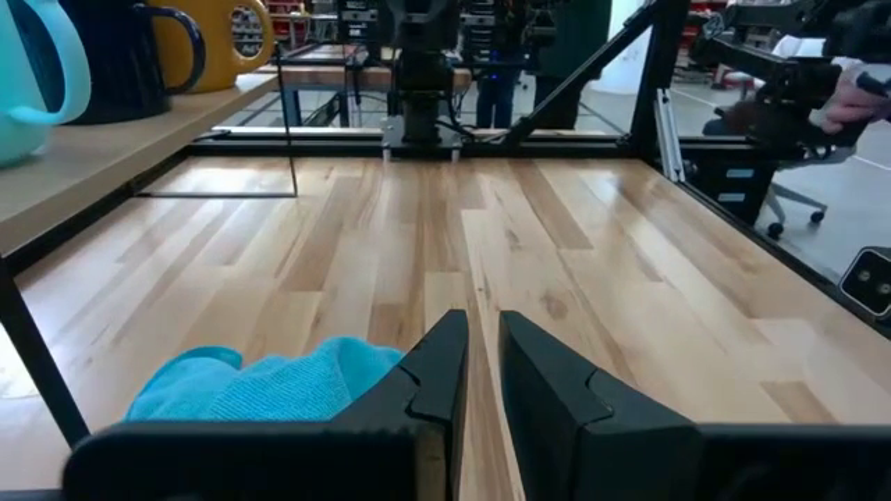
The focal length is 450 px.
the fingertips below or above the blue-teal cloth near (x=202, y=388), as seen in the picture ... above
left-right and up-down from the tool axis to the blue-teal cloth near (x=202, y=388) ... 5.4 in left, 3.5 in down
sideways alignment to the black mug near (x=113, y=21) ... 8.8 in left
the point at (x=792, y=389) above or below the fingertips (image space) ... below
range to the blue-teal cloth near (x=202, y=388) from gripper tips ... 7.4 in
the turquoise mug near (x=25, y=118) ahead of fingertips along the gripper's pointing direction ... 5.0 in
